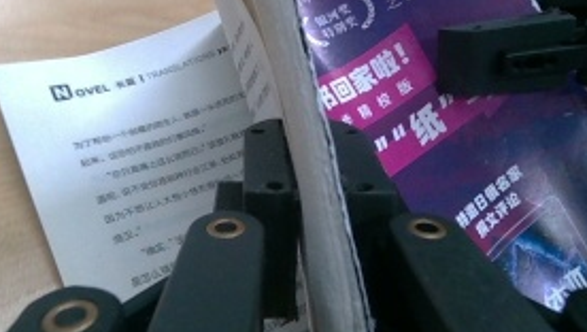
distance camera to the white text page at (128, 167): 0.161 m.
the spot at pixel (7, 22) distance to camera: 0.181 m.
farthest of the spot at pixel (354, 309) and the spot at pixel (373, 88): The spot at pixel (373, 88).
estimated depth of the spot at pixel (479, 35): 0.157 m.
